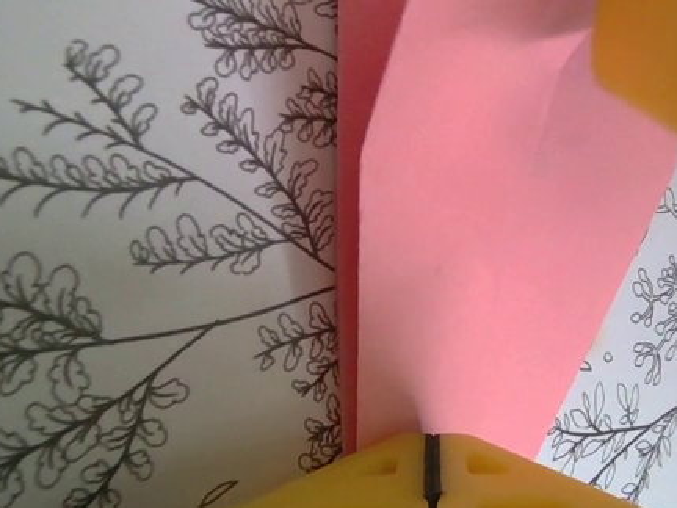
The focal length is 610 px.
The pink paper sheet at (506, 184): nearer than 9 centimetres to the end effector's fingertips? yes
